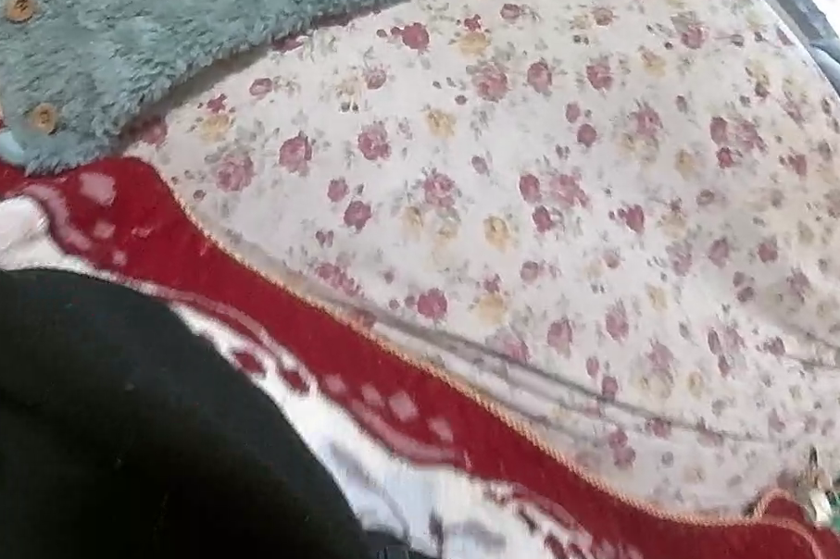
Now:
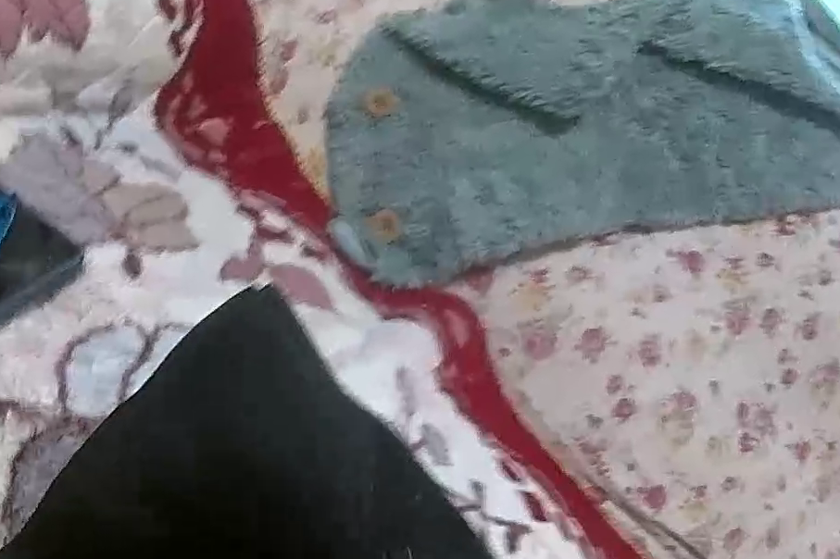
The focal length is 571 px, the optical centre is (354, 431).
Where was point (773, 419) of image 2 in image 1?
[580, 186]
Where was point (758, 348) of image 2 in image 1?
[532, 109]
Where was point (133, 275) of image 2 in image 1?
out of view
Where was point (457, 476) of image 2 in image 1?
hidden
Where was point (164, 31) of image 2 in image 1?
out of view
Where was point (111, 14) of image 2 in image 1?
out of view
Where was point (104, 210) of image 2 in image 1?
out of view
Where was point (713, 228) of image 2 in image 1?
out of view
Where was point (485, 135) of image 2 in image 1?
out of view
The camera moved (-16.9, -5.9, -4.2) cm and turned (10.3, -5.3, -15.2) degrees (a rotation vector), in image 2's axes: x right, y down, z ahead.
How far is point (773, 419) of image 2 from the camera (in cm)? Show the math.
Match in image 1: (580, 186)
Lens distortion: too large to triangulate
Depth by eye ~ 49.1 cm
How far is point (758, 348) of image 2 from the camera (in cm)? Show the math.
Match in image 1: (532, 109)
Lens distortion: too large to triangulate
Depth by eye ~ 47.7 cm
